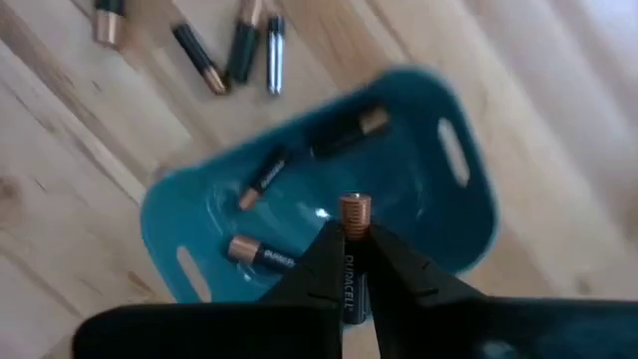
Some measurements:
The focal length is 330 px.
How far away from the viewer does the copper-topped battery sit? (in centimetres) About 9.7 centimetres.
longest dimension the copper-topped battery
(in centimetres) About 1.4 centimetres.
